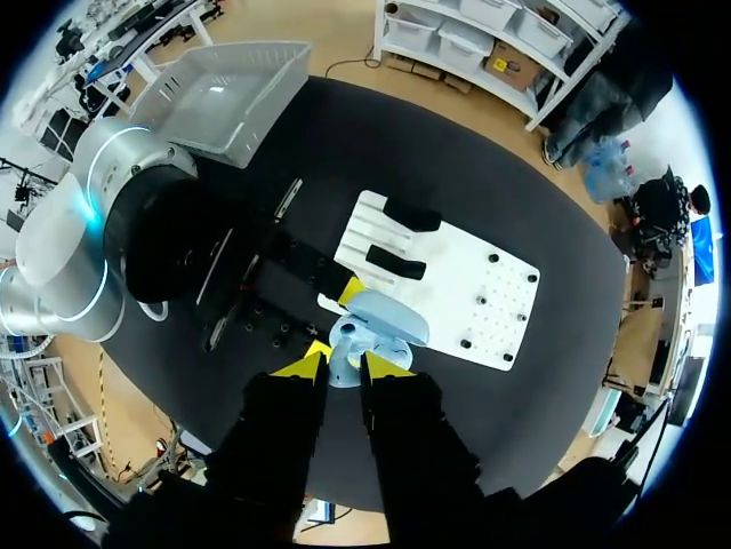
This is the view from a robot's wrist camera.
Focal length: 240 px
In the depth comparison of the spot at (515, 177) and the spot at (383, 345), the closer one is the spot at (383, 345).
Seen from the camera, of the spot at (482, 309) and the spot at (533, 129) the further one is the spot at (533, 129).
The spot at (380, 165) has a depth from the camera of 0.314 m.
Judging by eye, the spot at (517, 391) is 0.277 m from the camera.
The distance between the lens and the spot at (559, 252) is 0.296 m.
The distance separating the spot at (517, 391) and the spot at (515, 177) is roughly 0.345 m.
